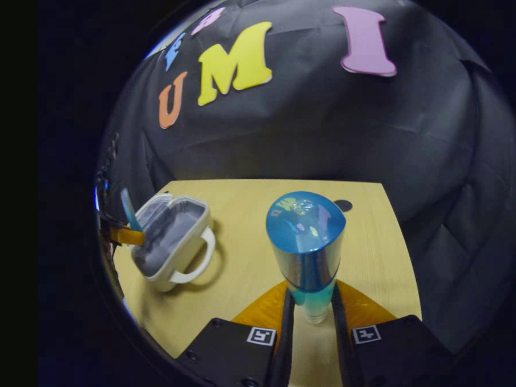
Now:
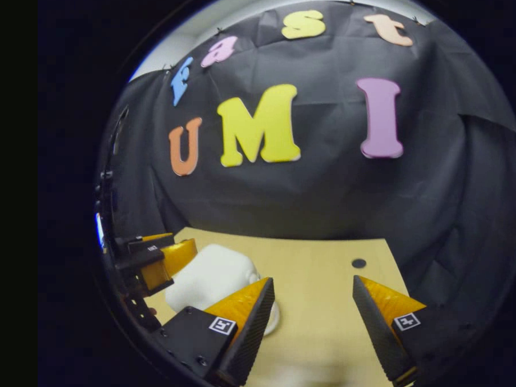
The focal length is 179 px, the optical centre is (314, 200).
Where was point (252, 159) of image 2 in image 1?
[225, 91]
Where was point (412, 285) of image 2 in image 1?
[416, 251]
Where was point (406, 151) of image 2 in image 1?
[400, 73]
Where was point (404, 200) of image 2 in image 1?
[404, 132]
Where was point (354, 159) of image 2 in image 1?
[333, 75]
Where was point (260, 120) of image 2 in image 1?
[235, 54]
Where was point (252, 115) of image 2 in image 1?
[228, 52]
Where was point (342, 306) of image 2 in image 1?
hidden
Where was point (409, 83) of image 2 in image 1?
[399, 16]
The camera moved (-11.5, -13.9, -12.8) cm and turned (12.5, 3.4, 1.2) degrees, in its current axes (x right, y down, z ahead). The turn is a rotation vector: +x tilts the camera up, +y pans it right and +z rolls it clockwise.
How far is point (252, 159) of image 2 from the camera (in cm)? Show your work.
In image 1: (225, 91)
Lens distortion: too large to triangulate
Estimated depth: about 67.4 cm
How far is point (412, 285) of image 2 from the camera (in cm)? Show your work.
In image 1: (416, 251)
Lens distortion: too large to triangulate
Estimated depth: about 92.3 cm
